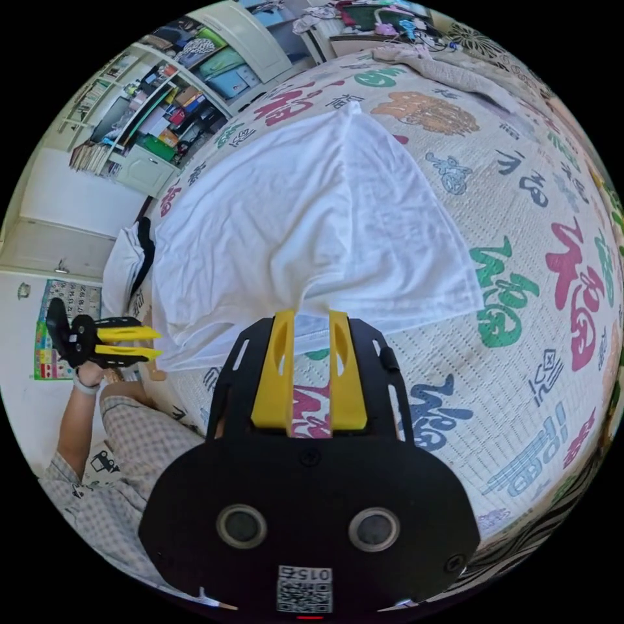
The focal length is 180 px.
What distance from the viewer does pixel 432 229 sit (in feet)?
0.452

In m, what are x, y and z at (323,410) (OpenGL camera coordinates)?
(0.012, -0.096, -0.169)

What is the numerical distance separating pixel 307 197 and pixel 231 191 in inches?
5.78

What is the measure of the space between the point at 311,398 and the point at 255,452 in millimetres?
136

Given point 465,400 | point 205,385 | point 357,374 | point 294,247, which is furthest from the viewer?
point 205,385

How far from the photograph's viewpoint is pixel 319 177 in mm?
184

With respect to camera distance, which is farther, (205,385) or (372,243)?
(205,385)

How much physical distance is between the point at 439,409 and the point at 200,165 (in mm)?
621

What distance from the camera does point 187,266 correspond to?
26.0 centimetres

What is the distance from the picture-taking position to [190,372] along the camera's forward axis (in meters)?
0.254

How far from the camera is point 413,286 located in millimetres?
143

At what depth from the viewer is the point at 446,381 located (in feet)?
0.420

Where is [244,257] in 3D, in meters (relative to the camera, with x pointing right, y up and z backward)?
(-0.084, 0.072, -0.213)

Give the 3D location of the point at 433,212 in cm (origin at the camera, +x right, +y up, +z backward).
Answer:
(11.8, 9.9, -13.8)

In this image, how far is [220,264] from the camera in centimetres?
22.7

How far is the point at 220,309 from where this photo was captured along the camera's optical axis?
0.717ft

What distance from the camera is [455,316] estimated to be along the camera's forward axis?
12.8 cm

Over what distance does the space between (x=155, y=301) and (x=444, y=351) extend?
1.639 feet

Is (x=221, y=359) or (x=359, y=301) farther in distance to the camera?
(x=221, y=359)

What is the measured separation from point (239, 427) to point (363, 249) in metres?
0.166

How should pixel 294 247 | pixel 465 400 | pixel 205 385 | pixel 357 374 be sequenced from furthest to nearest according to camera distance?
pixel 205 385, pixel 294 247, pixel 465 400, pixel 357 374

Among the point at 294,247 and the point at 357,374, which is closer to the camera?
the point at 357,374

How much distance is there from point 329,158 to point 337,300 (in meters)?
0.185
